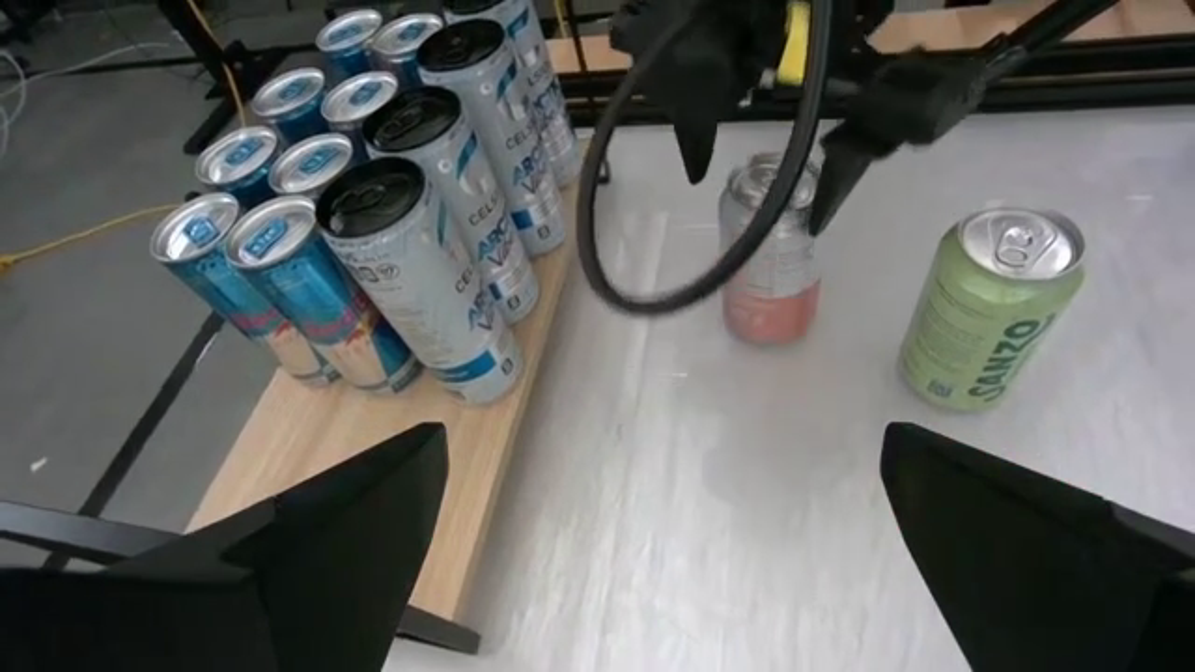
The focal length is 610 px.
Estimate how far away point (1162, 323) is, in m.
0.378
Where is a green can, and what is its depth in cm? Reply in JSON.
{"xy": [1005, 273], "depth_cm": 28.0}
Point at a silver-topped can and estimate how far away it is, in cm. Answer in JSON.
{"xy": [288, 99], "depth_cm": 39.5}
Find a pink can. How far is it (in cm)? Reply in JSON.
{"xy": [770, 295], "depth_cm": 37.6}
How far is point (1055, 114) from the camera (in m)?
0.500
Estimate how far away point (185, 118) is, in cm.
264.2
